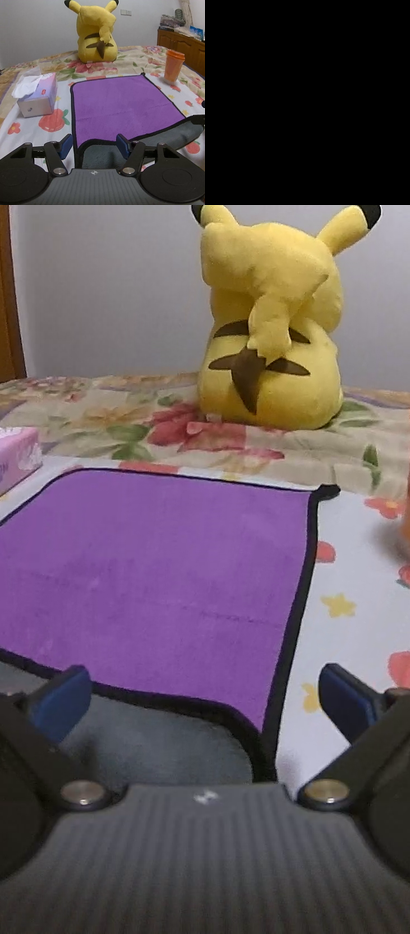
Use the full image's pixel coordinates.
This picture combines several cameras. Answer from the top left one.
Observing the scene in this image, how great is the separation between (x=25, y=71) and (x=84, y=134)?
604 mm

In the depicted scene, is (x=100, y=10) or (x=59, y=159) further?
(x=100, y=10)

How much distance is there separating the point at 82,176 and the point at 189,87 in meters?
0.593

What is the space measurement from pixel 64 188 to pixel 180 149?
0.246 meters

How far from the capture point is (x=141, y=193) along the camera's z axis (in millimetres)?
40

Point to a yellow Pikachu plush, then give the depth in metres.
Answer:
(97,33), 0.553 metres

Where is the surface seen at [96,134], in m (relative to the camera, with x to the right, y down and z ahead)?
(-0.013, 0.064, 0.231)

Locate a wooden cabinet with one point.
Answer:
(188, 45)

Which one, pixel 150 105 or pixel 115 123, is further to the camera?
pixel 150 105

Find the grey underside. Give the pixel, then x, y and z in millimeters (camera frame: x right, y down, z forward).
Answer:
[103, 156], at (2, 82, 167)

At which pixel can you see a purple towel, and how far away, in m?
[118,102], 0.316 m

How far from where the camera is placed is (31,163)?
2.25 inches

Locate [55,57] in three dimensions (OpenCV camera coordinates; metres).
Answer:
(-0.348, -0.346, 0.786)

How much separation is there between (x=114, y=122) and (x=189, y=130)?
18.1cm

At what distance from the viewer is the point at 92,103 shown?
1.029ft

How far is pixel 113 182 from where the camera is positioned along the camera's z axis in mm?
49

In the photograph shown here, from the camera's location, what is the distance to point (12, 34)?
3.428 feet

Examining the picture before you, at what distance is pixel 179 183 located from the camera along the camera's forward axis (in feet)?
0.131

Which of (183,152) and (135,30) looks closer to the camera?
(183,152)

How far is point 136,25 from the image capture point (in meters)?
1.445

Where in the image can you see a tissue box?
[38,96]

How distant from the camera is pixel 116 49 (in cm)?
65.1
